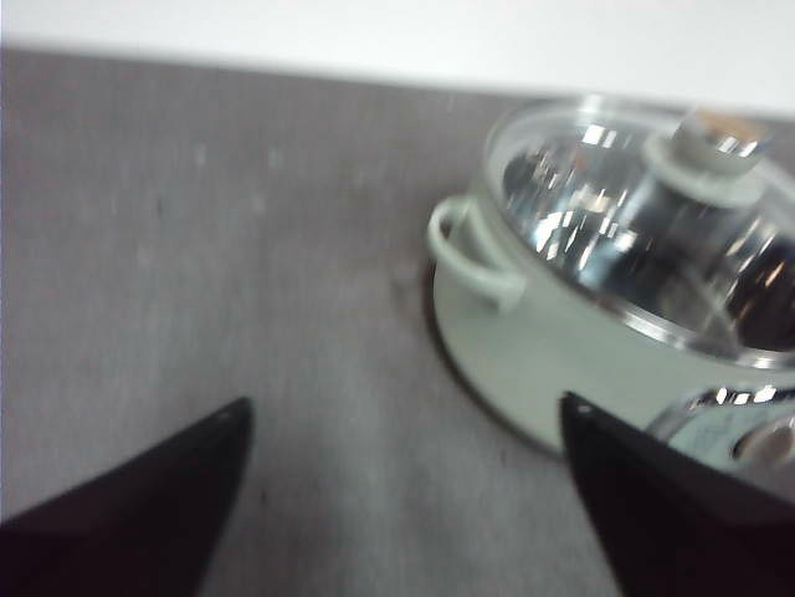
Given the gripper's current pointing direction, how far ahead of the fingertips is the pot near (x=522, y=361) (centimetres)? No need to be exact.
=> 17
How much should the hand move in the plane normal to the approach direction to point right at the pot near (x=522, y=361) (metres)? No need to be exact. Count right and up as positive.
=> (+0.06, -0.07)
